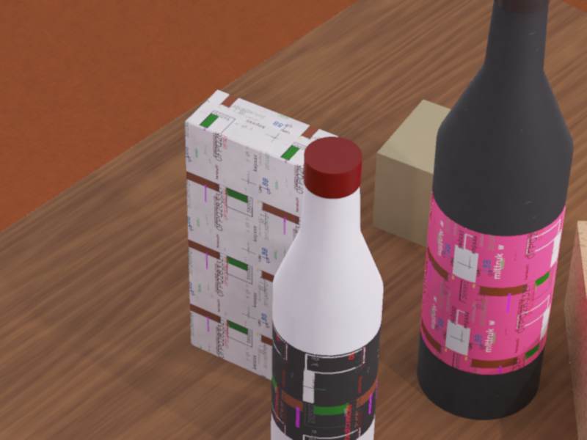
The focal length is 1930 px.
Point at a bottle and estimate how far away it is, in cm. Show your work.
Position in the image: (326, 308)
Edges: (273, 287), (383, 289)
Size in the image = sqrt((383 - 273)^2 + (289 - 287)^2) = 110 px
True size ≈ 5.9 cm
Distance = focal length * true size / size in the image = 1930 * 5.9 / 110 = 103.5 cm
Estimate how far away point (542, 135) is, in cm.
103.5
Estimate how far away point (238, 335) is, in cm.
117.5
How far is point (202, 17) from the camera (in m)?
2.979
